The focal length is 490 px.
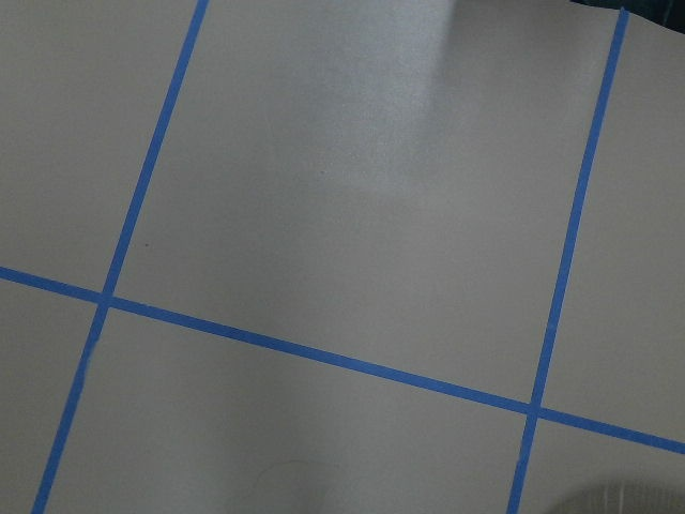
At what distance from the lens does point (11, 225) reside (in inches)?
17.34

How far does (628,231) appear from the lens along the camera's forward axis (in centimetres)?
46.7

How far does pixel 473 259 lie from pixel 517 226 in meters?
0.053

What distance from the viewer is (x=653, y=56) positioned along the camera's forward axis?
1.592 feet

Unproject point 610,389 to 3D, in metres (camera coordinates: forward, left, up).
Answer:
(0.453, -0.246, -0.123)

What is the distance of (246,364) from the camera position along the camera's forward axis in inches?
17.31

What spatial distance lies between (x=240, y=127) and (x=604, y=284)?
37.0cm

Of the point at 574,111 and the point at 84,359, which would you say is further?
the point at 574,111

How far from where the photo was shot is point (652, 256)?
18.36 inches

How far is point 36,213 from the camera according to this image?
44.3cm

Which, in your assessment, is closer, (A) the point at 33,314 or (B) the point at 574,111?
(A) the point at 33,314

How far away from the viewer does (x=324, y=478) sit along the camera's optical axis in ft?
1.424

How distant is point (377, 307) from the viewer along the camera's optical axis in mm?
450

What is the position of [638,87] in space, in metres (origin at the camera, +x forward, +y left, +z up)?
(0.482, -0.289, 0.164)

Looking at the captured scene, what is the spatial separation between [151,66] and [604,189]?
44.2 cm

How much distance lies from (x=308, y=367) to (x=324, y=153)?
0.197 metres

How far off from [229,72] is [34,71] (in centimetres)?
17.9

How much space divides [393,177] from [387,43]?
13.1cm

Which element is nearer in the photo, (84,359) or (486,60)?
(84,359)

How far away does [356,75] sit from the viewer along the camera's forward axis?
46.9 centimetres

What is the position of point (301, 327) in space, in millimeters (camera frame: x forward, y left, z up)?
(445, 37, -65)
